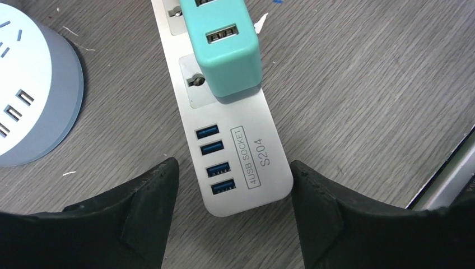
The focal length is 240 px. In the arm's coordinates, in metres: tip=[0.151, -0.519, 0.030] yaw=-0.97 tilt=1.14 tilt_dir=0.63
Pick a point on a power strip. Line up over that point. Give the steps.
Power strip: at (245, 177)
Where the gripper would land: (233, 165)
Offset right in the image: about 0.008 m
Offset up in the image: about -0.011 m
Image right, in the arm's axes = (cos(yaw), sin(yaw)) = (cos(-0.97), sin(-0.97)) = (0.565, -0.825)
Image up, in the arm's axes = (-sin(yaw), cos(yaw)) = (0.825, 0.565)
Move = offset right * image right + offset up * image up = 0.008 * (0.565, -0.825) + (-0.011) * (0.825, 0.565) = (-0.005, -0.013) m
Target = tip + move = (0.151, -0.519) + (-0.005, -0.013) = (0.146, -0.532) m
Length of the move = sqrt((-0.005)^2 + (-0.013)^2) = 0.014 m
Already lined up (within 0.02 m)? 0.014 < 0.02, so yes
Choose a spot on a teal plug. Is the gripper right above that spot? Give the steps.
Teal plug: at (222, 32)
Where the gripper would land: (233, 165)
Offset right in the image: about 0.002 m
Offset up in the image: about 0.041 m
Image right, in the arm's axes = (cos(yaw), sin(yaw)) = (cos(-0.97), sin(-0.97)) = (0.565, -0.825)
Image up, in the arm's axes = (-sin(yaw), cos(yaw)) = (0.825, 0.565)
Move = offset right * image right + offset up * image up = 0.002 * (0.565, -0.825) + 0.041 * (0.825, 0.565) = (0.035, 0.022) m
Target = tip + move = (0.151, -0.519) + (0.035, 0.022) = (0.186, -0.497) m
Length of the move = sqrt(0.035^2 + 0.022^2) = 0.041 m
Lined up (within 0.02 m)? 0.041 >= 0.02, so no
